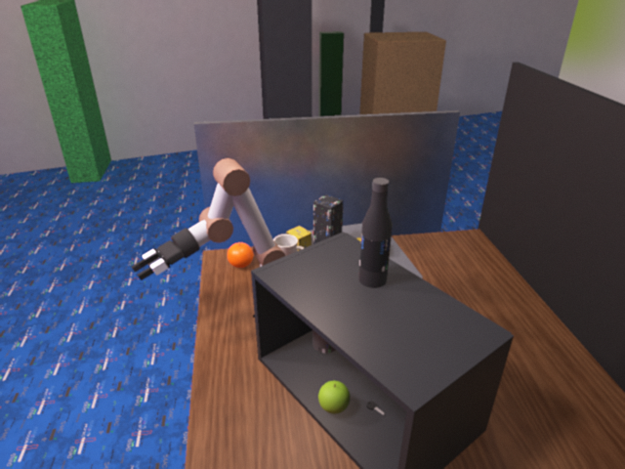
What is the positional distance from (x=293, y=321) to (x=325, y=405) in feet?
0.809

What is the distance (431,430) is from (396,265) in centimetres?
37.0

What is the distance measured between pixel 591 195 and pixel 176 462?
66.12 inches

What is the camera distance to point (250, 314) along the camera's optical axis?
1.337 metres

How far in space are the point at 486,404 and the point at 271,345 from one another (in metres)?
0.508

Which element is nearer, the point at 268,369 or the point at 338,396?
the point at 338,396

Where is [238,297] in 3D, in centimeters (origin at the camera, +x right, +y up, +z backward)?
(-21.6, -18.5, -140.0)

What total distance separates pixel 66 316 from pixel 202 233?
174.0cm

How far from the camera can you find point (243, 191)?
3.842ft

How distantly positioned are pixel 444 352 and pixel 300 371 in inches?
16.30

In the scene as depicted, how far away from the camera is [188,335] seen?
7.955 feet

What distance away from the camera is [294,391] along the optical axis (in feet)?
3.570

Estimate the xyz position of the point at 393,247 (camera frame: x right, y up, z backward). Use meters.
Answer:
(0.275, -0.045, -1.629)

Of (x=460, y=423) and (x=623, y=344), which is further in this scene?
(x=623, y=344)

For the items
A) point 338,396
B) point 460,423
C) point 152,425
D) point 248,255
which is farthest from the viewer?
point 152,425

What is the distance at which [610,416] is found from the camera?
104.7 centimetres

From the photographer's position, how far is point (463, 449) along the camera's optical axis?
97.2 centimetres

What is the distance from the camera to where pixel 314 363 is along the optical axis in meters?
1.160

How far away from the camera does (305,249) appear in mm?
1124

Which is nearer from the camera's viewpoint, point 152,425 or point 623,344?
point 623,344

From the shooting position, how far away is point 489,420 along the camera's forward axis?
3.405 feet

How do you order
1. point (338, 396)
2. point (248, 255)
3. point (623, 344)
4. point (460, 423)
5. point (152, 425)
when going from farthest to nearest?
1. point (152, 425)
2. point (248, 255)
3. point (623, 344)
4. point (338, 396)
5. point (460, 423)

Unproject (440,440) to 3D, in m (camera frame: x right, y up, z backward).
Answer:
(0.232, -0.371, -0.862)
